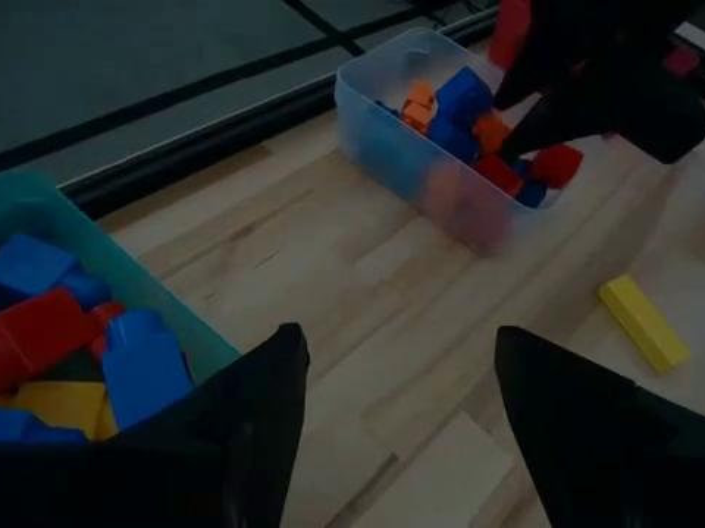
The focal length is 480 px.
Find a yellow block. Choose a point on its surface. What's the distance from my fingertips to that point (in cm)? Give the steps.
Where the fingertips would meet: at (409, 351), depth ~ 11.0 cm
Yellow block: at (663, 349), depth ~ 32.9 cm
Forward = object depth - fingertip depth = 32.9 - 11.0 = 21.9 cm
Right of the fingertips ~ 19.8 cm
Down from the fingertips ~ 3.8 cm
Total distance = sqrt(forward**2 + right**2 + down**2) = sqrt(21.9**2 + 19.8**2 + 3.8**2) = 29.8 cm
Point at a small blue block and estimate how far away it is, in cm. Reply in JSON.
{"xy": [144, 365], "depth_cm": 20.4}
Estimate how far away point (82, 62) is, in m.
1.67
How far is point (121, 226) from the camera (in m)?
0.32
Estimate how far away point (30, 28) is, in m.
1.72
